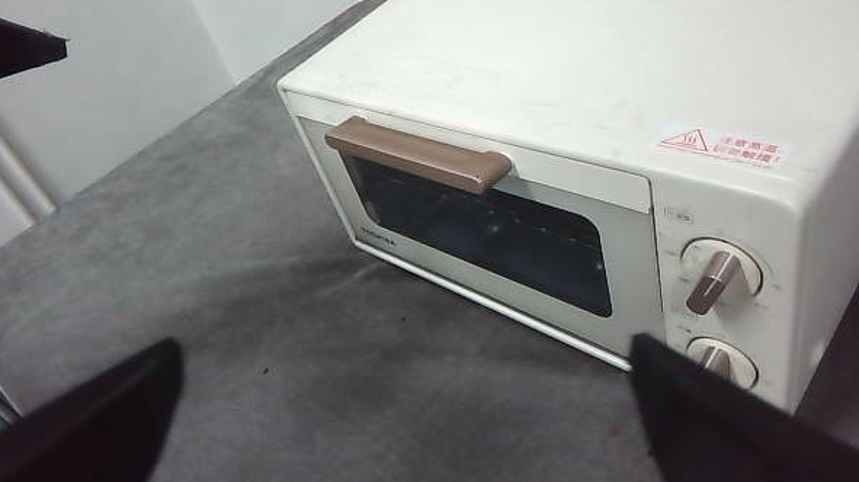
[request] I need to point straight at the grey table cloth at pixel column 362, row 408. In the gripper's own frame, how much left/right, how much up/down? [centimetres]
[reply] It's 3 centimetres to the left and 25 centimetres down in the gripper's frame.
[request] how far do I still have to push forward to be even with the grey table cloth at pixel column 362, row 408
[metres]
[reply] About 0.30 metres.
